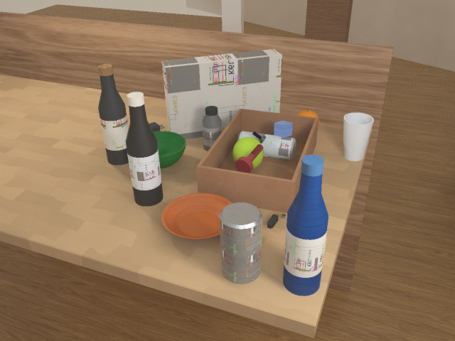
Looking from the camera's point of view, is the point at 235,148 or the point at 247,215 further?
the point at 235,148

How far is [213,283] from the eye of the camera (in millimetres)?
733

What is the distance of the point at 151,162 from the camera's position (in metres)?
0.871

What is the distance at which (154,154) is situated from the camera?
870mm

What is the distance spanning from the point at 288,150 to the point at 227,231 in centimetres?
40.2

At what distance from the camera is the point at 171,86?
1.082 m

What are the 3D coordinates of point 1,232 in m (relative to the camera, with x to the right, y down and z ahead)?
(-0.434, 0.119, 0.860)

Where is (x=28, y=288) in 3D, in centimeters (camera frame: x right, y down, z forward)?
(-78.2, 46.2, 176.0)

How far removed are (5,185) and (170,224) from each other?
42.2cm

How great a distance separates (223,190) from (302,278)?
285 millimetres

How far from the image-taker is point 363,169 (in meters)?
1.436

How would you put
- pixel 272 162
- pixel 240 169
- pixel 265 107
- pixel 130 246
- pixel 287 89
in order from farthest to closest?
pixel 287 89
pixel 265 107
pixel 272 162
pixel 240 169
pixel 130 246

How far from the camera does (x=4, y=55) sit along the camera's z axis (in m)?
1.786

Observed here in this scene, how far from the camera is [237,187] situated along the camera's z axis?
89.6cm

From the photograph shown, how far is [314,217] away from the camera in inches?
24.88

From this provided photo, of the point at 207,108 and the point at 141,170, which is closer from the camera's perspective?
the point at 141,170

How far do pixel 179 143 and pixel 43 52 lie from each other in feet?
3.069

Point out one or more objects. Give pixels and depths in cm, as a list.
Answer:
- can [241, 242]: 68.0 cm
